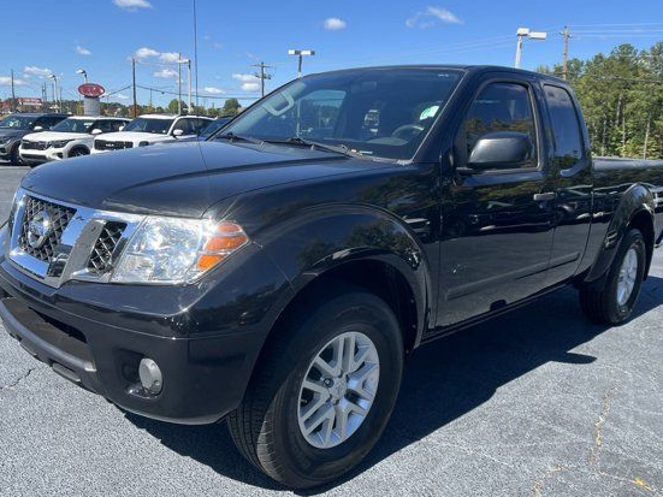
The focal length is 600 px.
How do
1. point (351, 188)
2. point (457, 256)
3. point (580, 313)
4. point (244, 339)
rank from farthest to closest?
point (580, 313), point (457, 256), point (351, 188), point (244, 339)

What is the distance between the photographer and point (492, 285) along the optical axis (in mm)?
3469

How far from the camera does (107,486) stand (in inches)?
101

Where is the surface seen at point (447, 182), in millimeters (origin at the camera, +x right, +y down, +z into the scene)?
(586, -336, 3040)

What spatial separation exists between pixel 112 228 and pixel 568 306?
4.78 m

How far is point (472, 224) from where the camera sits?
3169 mm

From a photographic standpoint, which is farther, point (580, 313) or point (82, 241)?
point (580, 313)

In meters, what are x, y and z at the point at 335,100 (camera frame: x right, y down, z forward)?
(0.02, -0.92, 3.72)

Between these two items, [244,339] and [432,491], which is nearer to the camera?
[244,339]

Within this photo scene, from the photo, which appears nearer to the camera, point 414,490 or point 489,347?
point 414,490

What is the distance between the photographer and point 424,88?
3.42 meters

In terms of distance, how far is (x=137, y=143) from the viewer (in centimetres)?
1376

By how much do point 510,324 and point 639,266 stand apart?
1.35 m

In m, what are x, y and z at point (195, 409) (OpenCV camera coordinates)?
(-0.49, 0.59, 2.20)

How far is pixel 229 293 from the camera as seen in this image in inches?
84.3

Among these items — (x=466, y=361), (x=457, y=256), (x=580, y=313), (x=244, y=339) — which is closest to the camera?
(x=244, y=339)

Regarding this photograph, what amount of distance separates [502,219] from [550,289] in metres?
1.08

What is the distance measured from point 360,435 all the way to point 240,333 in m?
0.93

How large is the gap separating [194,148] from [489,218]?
5.42 feet

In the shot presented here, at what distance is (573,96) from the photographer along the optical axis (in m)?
4.50

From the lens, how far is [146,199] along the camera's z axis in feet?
7.58

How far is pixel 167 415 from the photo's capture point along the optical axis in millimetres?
2215

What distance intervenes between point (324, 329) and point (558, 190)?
2.21m
